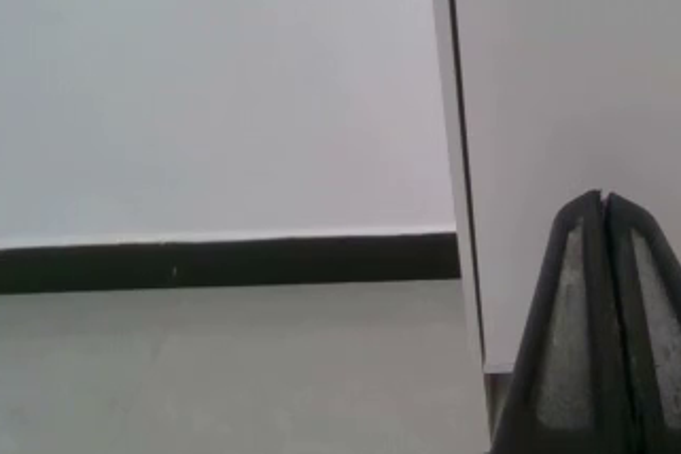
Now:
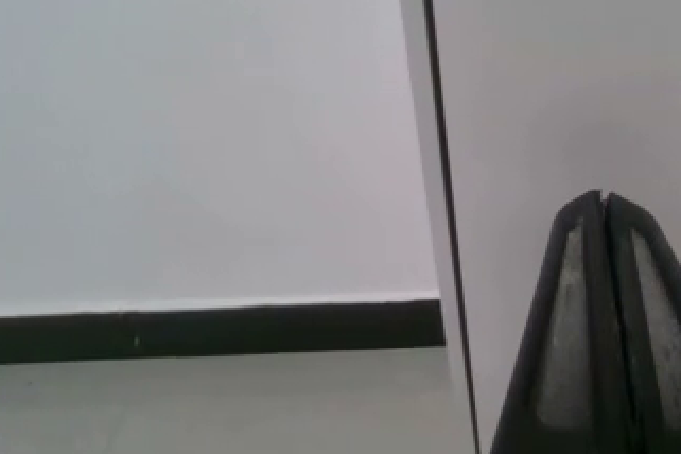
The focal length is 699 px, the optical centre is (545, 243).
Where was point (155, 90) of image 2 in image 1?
[204, 33]
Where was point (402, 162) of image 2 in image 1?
[417, 101]
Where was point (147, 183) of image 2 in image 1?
[192, 120]
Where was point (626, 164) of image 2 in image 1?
[605, 52]
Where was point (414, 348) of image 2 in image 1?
[430, 281]
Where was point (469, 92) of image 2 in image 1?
out of view
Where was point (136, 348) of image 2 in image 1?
[175, 278]
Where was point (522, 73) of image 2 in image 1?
out of view
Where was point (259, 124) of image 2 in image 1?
[293, 65]
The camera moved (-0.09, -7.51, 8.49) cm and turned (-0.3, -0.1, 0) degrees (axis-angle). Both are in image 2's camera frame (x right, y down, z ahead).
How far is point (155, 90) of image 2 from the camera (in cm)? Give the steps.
In image 1: (204, 33)
Lens distortion: small
Without the rotation = (204, 33) rotated by (0.3, 0.1, 0) degrees = (205, 29)
Parallax in y = 29 - 90 = -61 px
Pixels from centre = 29 - 243 = -214 px
Depth = (focal length · move down - pixels from centre · move ahead) / parallax = (699 · (-7.51) - (-214) · 8.49) / (-61) = (-5249.49 - (-1816.86)) / (-61) = -3432.63 / (-61) = 56.3 cm
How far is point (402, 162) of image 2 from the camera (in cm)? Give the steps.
In image 1: (417, 101)
Lens distortion: small
Without the rotation = (417, 101) rotated by (0.3, 0.1, 0) degrees = (418, 97)
Parallax in y = 97 - 162 = -65 px
Pixels from centre = 97 - 243 = -146 px
Depth = (focal length · move down - pixels from centre · move ahead) / parallax = (699 · (-7.51) - (-146) · 8.49) / (-65) = (-5249.49 - (-1239.54)) / (-65) = -4009.95 / (-65) = 61.7 cm
